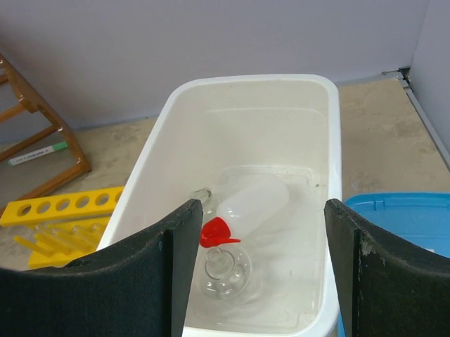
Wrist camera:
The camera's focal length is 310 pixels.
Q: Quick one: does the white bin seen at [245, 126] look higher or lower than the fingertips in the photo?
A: The white bin seen at [245, 126] is higher in the photo.
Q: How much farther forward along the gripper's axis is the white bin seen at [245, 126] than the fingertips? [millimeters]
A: Approximately 274 mm.
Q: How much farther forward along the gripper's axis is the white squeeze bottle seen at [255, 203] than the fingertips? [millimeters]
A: Approximately 153 mm.
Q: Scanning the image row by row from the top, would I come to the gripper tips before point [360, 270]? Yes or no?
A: Yes.
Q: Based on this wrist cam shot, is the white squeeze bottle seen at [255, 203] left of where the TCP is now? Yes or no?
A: yes
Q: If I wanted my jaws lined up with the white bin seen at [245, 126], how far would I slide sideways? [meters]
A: Looks like 0.032 m to the left.
